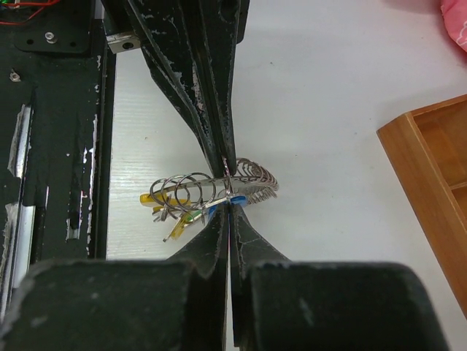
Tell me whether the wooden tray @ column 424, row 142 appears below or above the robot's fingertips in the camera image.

Above.

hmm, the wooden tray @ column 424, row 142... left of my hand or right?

Right.

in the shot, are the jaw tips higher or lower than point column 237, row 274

Higher.

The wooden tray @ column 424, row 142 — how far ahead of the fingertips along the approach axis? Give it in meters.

0.121 m.

